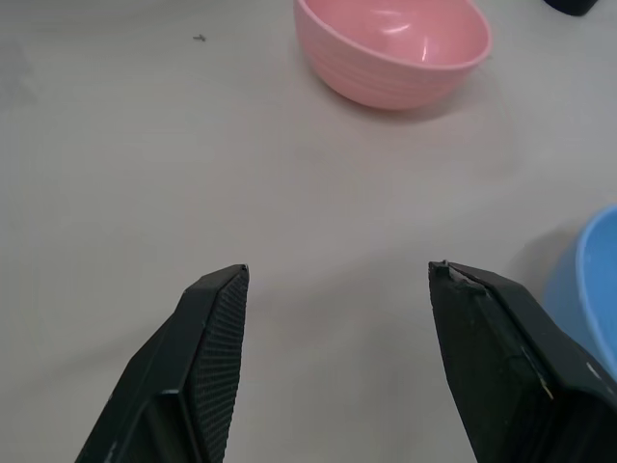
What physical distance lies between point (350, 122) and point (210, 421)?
0.706 ft

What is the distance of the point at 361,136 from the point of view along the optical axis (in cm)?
24.3

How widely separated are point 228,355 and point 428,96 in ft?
0.698

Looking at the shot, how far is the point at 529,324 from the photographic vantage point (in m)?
0.064

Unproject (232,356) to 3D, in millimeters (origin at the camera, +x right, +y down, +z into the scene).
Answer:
(-15, 27, 82)

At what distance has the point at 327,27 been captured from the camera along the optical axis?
20.6cm

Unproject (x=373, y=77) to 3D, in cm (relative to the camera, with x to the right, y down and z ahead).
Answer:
(4.0, -8.8, 21.7)

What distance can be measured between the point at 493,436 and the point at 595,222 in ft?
0.422

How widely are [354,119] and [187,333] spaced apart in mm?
213

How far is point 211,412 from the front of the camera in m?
0.067

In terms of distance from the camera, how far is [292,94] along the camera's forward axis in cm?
25.0

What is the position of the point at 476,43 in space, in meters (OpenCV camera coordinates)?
(0.117, -0.127, 0.256)

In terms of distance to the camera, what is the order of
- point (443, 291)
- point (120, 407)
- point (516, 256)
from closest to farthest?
point (120, 407) → point (443, 291) → point (516, 256)

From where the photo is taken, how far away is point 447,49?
279 mm

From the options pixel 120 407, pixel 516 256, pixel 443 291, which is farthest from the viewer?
pixel 516 256

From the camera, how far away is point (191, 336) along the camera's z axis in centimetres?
6.6

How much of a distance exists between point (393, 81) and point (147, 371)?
204 mm

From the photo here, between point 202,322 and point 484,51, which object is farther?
point 484,51

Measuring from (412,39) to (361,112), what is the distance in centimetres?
9.7

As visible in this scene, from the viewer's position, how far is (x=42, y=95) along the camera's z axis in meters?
0.210

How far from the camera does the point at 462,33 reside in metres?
0.272

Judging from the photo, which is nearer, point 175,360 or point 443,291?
point 175,360

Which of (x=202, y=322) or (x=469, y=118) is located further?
(x=469, y=118)
